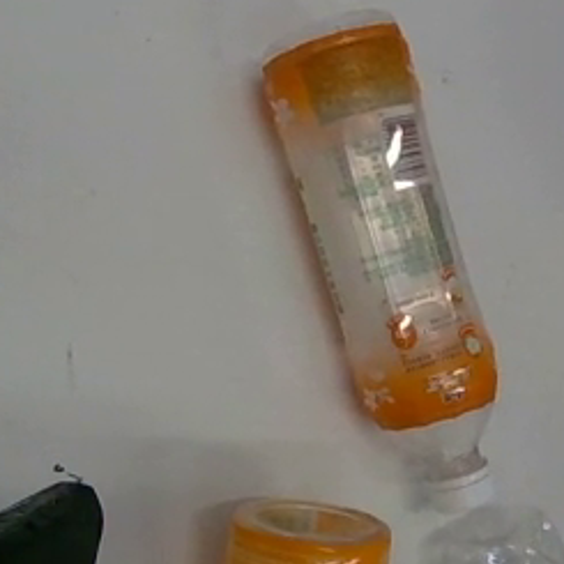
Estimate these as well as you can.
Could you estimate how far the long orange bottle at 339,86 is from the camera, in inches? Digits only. 14.4
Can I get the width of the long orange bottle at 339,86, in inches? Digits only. 2.3
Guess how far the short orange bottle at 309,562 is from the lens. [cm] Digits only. 32.4
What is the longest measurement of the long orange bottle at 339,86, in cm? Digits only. 21.3
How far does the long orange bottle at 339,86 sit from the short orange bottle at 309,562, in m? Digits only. 0.190
